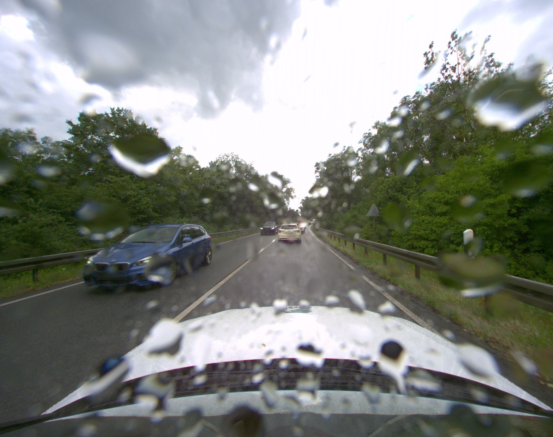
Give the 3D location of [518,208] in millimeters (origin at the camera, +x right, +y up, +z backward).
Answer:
(7263, 289, -6373)

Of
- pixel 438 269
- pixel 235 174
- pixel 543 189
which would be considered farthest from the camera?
pixel 235 174

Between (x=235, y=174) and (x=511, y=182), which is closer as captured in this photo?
(x=511, y=182)

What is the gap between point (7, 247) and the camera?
739cm

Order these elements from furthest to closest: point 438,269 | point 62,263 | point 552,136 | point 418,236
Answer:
1. point 418,236
2. point 62,263
3. point 552,136
4. point 438,269

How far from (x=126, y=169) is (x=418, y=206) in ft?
69.1

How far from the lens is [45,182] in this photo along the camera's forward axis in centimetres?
1029

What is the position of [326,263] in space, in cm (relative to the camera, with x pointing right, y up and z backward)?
(188, -163, -832)

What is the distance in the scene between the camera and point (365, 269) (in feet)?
23.4

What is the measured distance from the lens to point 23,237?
7716 millimetres

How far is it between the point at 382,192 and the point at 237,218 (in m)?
30.0

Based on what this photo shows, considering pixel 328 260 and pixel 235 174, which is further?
pixel 235 174

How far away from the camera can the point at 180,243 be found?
22.3 ft

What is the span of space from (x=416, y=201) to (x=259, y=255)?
7.47 metres

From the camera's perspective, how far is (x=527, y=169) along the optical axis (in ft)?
18.3

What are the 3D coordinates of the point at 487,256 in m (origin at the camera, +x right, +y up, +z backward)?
(5.32, -0.96, -5.41)

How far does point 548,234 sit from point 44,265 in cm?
1277

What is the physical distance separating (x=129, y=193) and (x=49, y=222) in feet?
22.1

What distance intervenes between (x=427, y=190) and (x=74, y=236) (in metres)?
14.1

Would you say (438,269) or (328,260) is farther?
(328,260)

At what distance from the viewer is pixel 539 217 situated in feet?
16.3

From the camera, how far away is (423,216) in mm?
7430

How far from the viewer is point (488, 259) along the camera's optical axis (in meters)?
5.26
